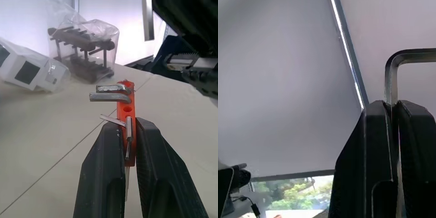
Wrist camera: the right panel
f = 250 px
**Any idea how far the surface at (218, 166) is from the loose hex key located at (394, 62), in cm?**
roughly 11.6 centimeters

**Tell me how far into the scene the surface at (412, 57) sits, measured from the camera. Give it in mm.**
About 97 millimeters from the camera.

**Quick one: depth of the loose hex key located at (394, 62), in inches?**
About 3.8 inches from the camera.

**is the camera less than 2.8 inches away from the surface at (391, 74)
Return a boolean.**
false

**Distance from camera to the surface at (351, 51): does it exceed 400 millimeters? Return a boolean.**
true

